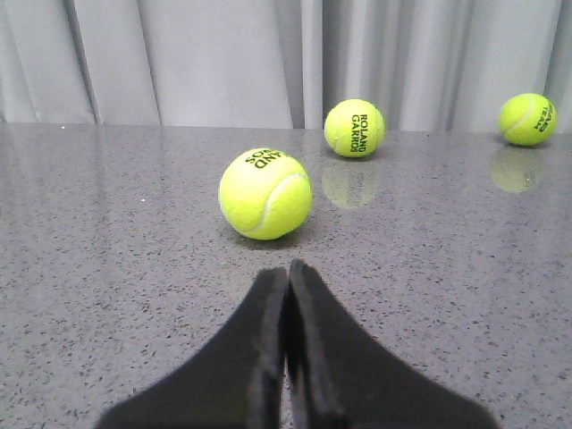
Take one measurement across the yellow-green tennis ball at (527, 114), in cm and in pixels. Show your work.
Physical size ≈ 6.4 cm
Opposite edges: (527, 93), (527, 145)
Size in pixels = 145 - 93 = 52 px
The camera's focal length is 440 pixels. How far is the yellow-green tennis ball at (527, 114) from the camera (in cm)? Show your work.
Distance from the camera = focal length · physical size / size in pixels = 440 · 6.4 / 52 = 54.2 cm
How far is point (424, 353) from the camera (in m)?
0.224
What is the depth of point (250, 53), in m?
0.622
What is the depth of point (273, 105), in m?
0.648
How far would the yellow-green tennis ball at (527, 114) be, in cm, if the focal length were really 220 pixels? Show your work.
Distance from the camera = focal length · physical size / size in pixels = 220 · 6.4 / 52 = 27.1 cm
